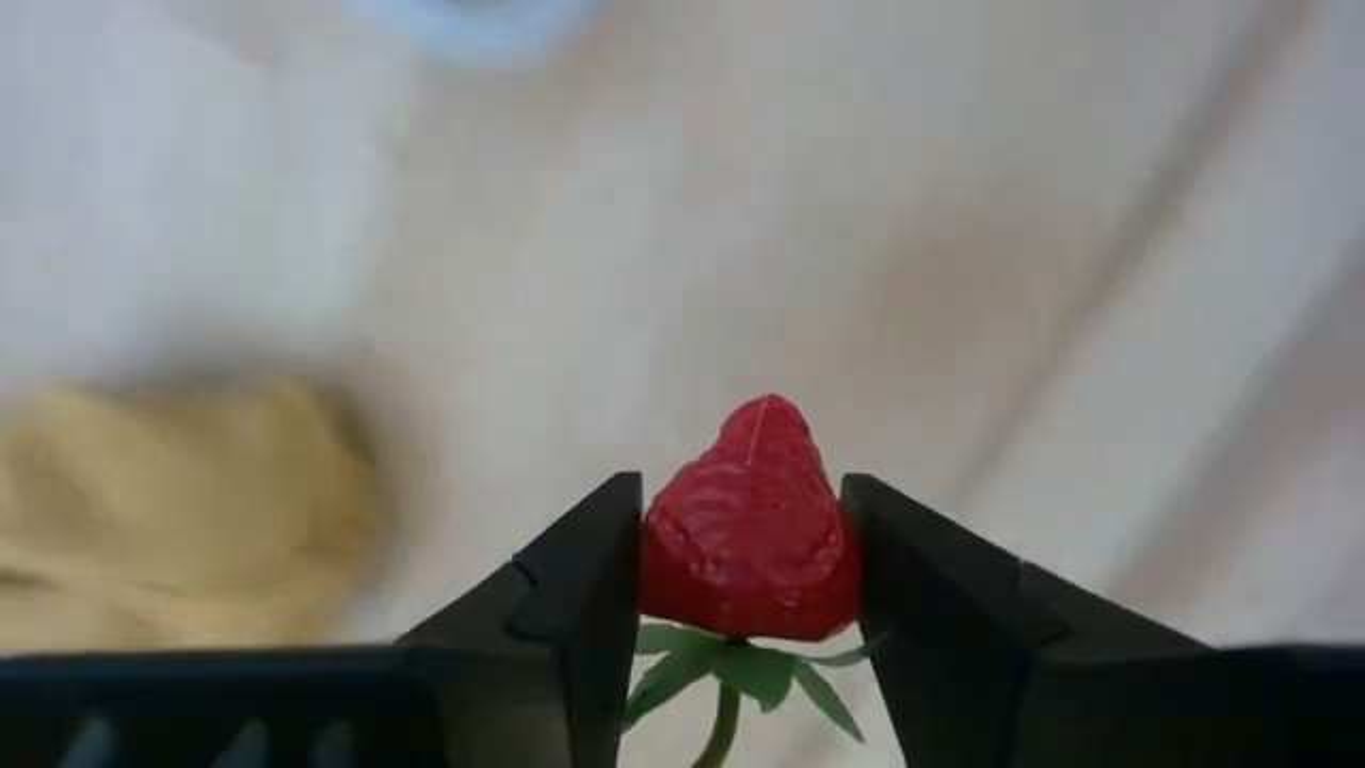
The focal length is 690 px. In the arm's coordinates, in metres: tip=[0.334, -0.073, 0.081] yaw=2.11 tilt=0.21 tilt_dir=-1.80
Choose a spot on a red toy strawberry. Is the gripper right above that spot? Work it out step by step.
Red toy strawberry: at (751, 547)
Spot straight below the gripper: (751, 510)
Gap right in the picture ≈ 0.002 m
Gap up in the picture ≈ 0.003 m
Picture right, in the arm's axes = (cos(yaw), sin(yaw)) = (cos(2.11), sin(2.11)) = (-0.513, 0.858)
Picture up, in the arm's axes = (-sin(yaw), cos(yaw)) = (-0.858, -0.513)
Move = gap right · picture right + gap up · picture up = 0.002 · (-0.513, 0.858) + 0.003 · (-0.858, -0.513) = (-0.004, 0.000) m
New position = tip + move = (0.334, -0.073) + (-0.004, 0.000) = (0.330, -0.073) m
Distance to move = √((-0.004)² + 0.000²) = 0.004 m
Lined up (within 0.02 m)? 0.004 < 0.02, so yes
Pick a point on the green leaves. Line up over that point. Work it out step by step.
Green leaves: at (715, 666)
Spot straight below the gripper: (751, 510)
Gap right in the picture ≈ -0.003 m
Gap up in the picture ≈ -0.016 m
Picture right, in the arm's axes = (cos(yaw), sin(yaw)) = (cos(2.11), sin(2.11)) = (-0.513, 0.858)
Picture up, in the arm's axes = (-sin(yaw), cos(yaw)) = (-0.858, -0.513)
Move = gap right · picture right + gap up · picture up = -0.003 · (-0.513, 0.858) + (-0.016) · (-0.858, -0.513) = (0.015, 0.006) m
New position = tip + move = (0.334, -0.073) + (0.015, 0.006) = (0.349, -0.067) m
Distance to move = √(0.015² + 0.006²) = 0.016 m
Lined up before the move (within 0.02 m)? 0.016 < 0.02, so yes
